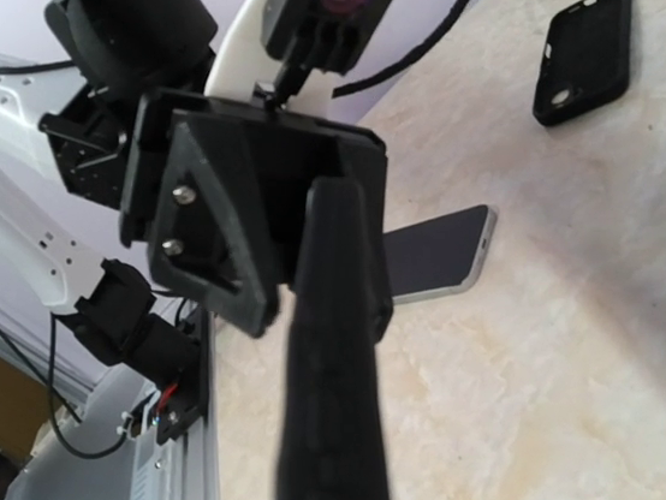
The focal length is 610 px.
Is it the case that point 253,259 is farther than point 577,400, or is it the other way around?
point 577,400

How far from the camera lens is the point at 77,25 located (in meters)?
0.26

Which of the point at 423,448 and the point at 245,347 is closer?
the point at 423,448

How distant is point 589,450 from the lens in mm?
250

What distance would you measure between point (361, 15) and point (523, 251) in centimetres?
21.8

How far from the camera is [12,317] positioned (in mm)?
813

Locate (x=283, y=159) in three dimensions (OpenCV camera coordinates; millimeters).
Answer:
(-18, -34, 225)

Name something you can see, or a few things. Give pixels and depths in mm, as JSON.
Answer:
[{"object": "black case", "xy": [583, 54], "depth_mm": 446}]

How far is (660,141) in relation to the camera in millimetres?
335

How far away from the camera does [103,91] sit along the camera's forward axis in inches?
11.29

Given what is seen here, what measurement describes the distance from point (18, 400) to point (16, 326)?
95.3 cm

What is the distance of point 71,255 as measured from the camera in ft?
1.75

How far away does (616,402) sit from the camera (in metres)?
0.26

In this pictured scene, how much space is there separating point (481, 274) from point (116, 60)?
9.87 inches

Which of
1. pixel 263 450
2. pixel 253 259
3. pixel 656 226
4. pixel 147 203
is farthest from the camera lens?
pixel 263 450

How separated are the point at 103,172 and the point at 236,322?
0.19 meters

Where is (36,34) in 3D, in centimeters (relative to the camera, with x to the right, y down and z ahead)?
(-35.7, -26.2, 67.5)

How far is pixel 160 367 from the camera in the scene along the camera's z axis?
0.61 m
